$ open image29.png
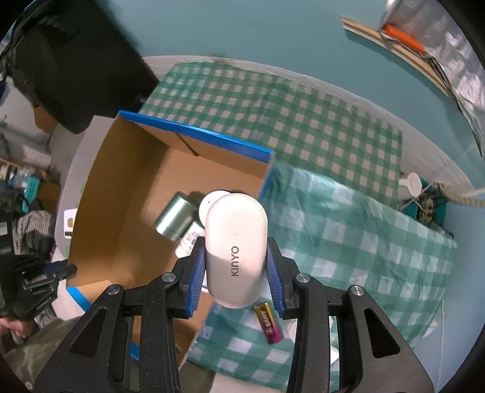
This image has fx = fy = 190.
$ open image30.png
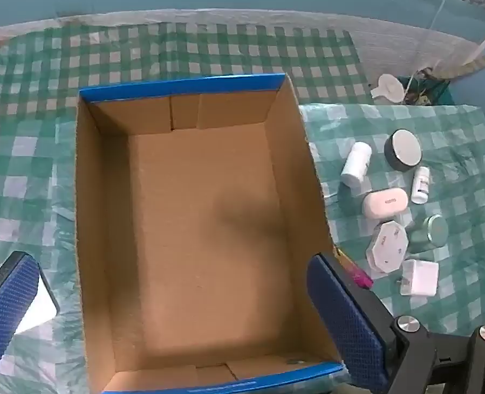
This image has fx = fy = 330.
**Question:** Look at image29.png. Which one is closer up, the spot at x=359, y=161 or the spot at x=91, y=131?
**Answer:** Going with the spot at x=91, y=131.

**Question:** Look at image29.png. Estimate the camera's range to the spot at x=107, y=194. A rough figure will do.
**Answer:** Around 25 cm.

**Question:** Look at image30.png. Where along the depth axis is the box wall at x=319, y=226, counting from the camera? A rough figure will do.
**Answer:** The box wall at x=319, y=226 sits about 32 cm away.

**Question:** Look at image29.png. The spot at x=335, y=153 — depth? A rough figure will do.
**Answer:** Roughly 59 cm from the viewpoint.

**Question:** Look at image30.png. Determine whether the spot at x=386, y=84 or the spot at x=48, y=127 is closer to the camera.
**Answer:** The closer one is the spot at x=48, y=127.

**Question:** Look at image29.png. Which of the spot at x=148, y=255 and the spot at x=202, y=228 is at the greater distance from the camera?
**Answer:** The spot at x=148, y=255 is deeper.

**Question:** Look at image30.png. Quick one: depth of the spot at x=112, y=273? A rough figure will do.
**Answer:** 36 cm from the camera.

